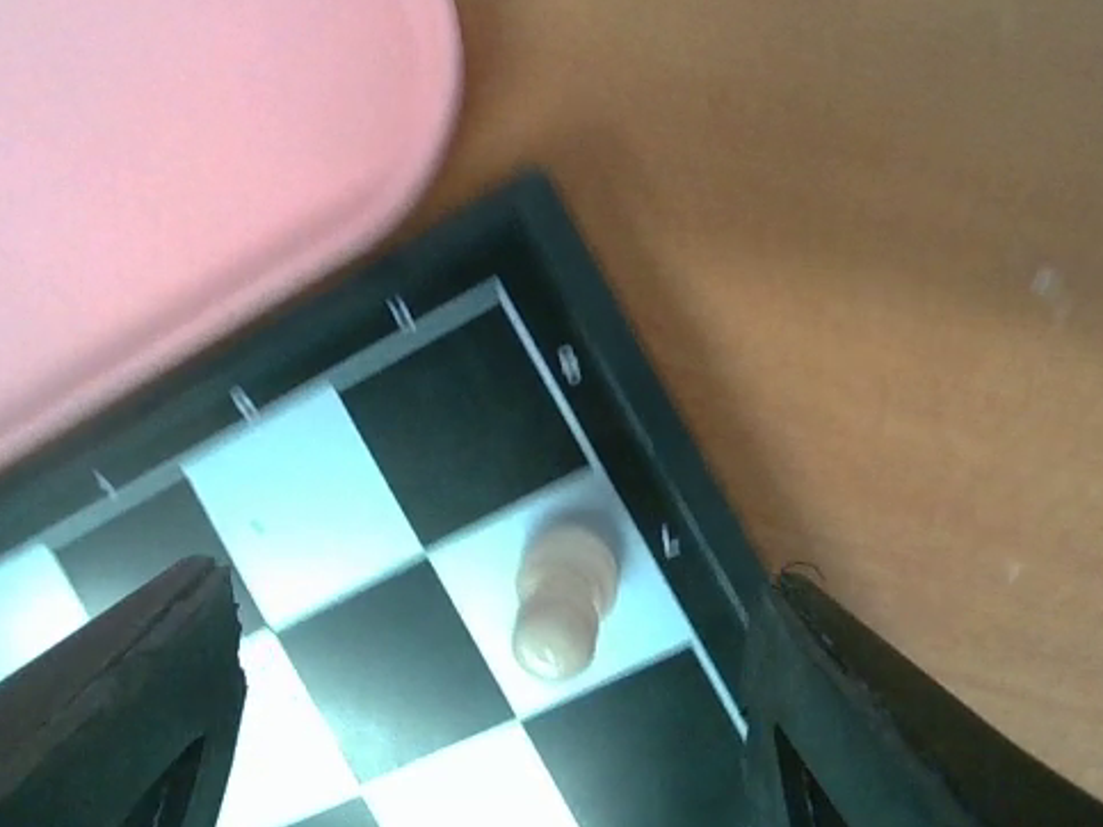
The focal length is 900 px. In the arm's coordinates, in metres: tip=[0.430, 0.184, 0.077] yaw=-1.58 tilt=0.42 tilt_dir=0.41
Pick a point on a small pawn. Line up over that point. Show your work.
Small pawn: pixel (567, 581)
Spot straight below the gripper: (556, 493)
Gap right in the picture ~ 0.004 m
Gap up in the picture ~ -0.009 m
Picture right, in the arm's axes = (cos(yaw), sin(yaw)) = (cos(-1.58), sin(-1.58)) = (-0.009, -1.000)
Picture up, in the arm's axes = (-sin(yaw), cos(yaw)) = (1.000, -0.009)
Move = gap right * picture right + gap up * picture up = 0.004 * (-0.009, -1.000) + (-0.009) * (1.000, -0.009) = (-0.009, -0.004) m
Target = tip + move = (0.430, 0.184) + (-0.009, -0.004) = (0.421, 0.180) m
Distance to move = sqrt((-0.009)**2 + (-0.004)**2) = 0.010 m
Lined up already (within 0.02 m)? 0.010 < 0.02, so yes
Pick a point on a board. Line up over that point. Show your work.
Board: pixel (375, 448)
Spot straight below the gripper: (556, 493)
Gap right in the picture ~ -0.030 m
Gap up in the picture ~ 0.006 m
Picture right, in the arm's axes = (cos(yaw), sin(yaw)) = (cos(-1.58), sin(-1.58)) = (-0.009, -1.000)
Picture up, in the arm's axes = (-sin(yaw), cos(yaw)) = (1.000, -0.009)
Move = gap right * picture right + gap up * picture up = -0.030 * (-0.009, -1.000) + 0.006 * (1.000, -0.009) = (0.006, 0.030) m
Target = tip + move = (0.430, 0.184) + (0.006, 0.030) = (0.436, 0.214) m
Distance to move = sqrt(0.006**2 + 0.030**2) = 0.031 m
Lined up already (within 0.02 m)? 0.031 >= 0.02, so no
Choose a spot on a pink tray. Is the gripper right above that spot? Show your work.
Pink tray: pixel (110, 33)
Spot straight below the gripper: (556, 493)
Gap right in the picture ~ -0.086 m
Gap up in the picture ~ 0.078 m
Picture right, in the arm's axes = (cos(yaw), sin(yaw)) = (cos(-1.58), sin(-1.58)) = (-0.009, -1.000)
Picture up, in the arm's axes = (-sin(yaw), cos(yaw)) = (1.000, -0.009)
Move = gap right * picture right + gap up * picture up = -0.086 * (-0.009, -1.000) + 0.078 * (1.000, -0.009) = (0.079, 0.085) m
Target = tip + move = (0.430, 0.184) + (0.079, 0.085) = (0.509, 0.269) m
Distance to move = sqrt(0.079**2 + 0.085**2) = 0.116 m
Lined up (within 0.02 m)? 0.116 >= 0.02, so no
